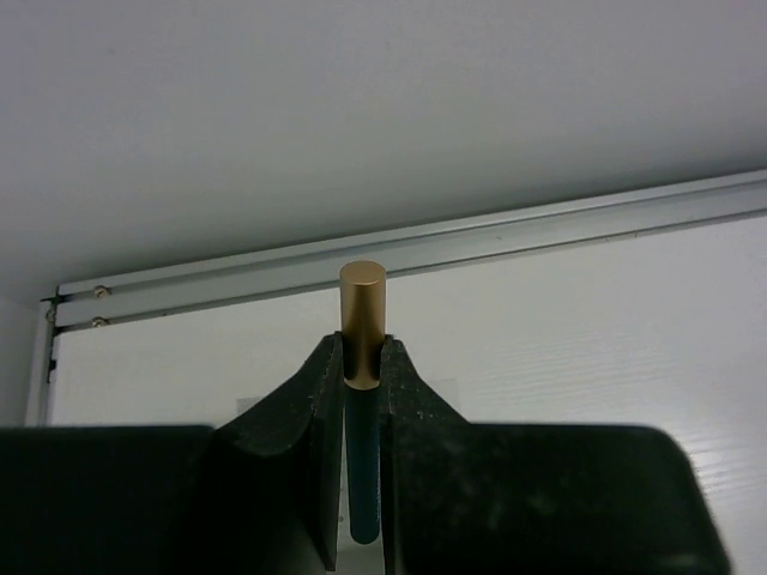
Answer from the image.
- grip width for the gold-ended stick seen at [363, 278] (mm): 12
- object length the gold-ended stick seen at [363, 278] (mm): 38
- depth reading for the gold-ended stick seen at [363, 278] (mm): 134
